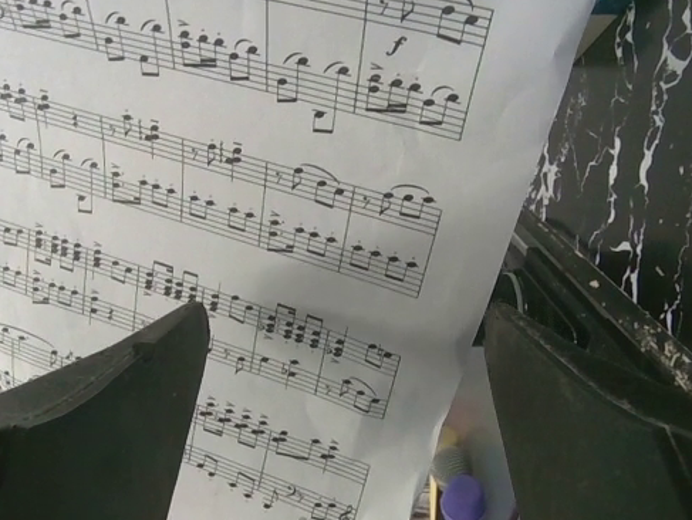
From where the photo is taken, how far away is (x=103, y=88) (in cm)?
13.4

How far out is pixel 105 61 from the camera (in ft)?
0.427

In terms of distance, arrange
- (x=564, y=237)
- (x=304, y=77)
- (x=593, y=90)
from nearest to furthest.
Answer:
(x=304, y=77)
(x=593, y=90)
(x=564, y=237)

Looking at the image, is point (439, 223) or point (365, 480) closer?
point (439, 223)

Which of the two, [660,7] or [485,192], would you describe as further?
[660,7]

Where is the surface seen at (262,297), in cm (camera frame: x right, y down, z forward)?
(-2.2, 1.0, 14.6)

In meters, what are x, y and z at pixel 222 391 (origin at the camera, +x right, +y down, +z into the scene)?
(-0.035, 0.038, 0.160)

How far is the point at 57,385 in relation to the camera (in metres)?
0.090

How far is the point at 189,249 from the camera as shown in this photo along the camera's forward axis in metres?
0.148

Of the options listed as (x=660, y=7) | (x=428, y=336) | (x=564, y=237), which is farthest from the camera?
(x=564, y=237)

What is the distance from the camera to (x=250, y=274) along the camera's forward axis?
0.145 m

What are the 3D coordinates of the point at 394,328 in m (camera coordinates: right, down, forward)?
(0.012, 0.017, 0.140)

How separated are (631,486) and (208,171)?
0.108 metres

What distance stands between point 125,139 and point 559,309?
14.10 inches

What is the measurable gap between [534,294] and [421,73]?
0.376 m

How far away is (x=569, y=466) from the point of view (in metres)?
0.092

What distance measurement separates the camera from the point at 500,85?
0.355ft

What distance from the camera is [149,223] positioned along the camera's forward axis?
0.148 metres

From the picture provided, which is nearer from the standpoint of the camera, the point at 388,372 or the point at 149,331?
the point at 149,331

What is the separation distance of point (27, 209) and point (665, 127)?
0.951ft

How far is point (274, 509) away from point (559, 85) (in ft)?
0.458

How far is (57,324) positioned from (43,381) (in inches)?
3.54

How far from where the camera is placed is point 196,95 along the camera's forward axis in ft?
0.418
